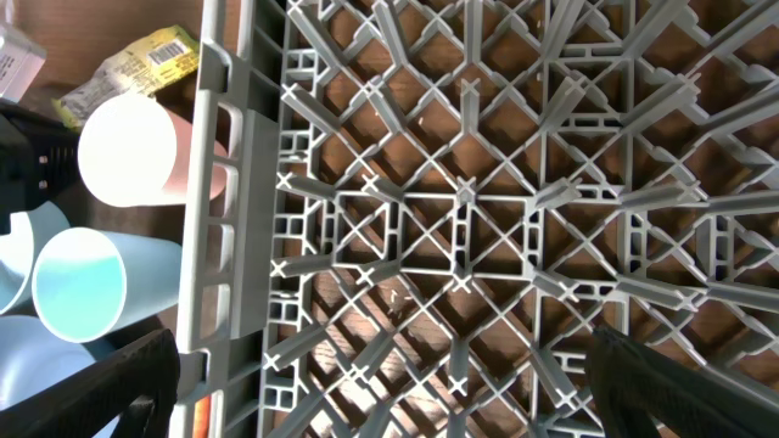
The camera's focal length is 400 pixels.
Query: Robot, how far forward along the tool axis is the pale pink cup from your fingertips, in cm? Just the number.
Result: 19.0
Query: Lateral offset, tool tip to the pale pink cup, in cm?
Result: left: 16.9
